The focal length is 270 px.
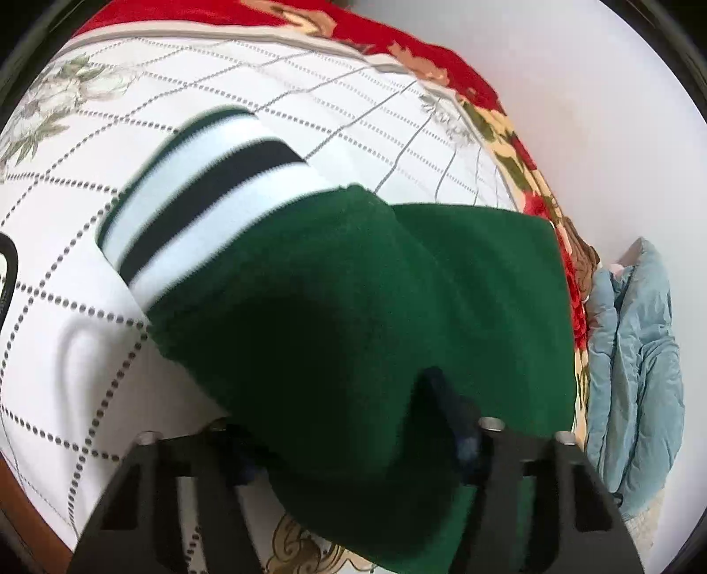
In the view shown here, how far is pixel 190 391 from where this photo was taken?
0.08 metres

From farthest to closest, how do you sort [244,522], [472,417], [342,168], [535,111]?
[535,111] > [342,168] > [472,417] > [244,522]

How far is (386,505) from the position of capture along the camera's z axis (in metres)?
0.08

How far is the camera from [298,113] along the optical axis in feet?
0.52

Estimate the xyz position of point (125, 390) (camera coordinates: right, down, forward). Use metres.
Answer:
(-0.080, 0.030, 0.069)

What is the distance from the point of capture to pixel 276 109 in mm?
147

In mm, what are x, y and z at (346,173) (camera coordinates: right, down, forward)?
(-1, -90, 166)

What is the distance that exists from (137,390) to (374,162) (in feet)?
0.69

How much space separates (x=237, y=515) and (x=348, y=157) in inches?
7.99

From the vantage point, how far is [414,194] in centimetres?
20.9

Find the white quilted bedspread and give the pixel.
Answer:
[89, 220]

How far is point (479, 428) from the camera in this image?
6.6cm

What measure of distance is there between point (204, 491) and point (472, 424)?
7.2cm

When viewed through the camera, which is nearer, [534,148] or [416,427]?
[416,427]

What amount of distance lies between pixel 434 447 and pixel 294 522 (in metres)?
0.07

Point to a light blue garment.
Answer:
(636, 353)

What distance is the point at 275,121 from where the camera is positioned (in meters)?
0.14

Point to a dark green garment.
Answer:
[397, 274]

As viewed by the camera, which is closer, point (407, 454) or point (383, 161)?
point (407, 454)

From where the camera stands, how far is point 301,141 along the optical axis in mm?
151
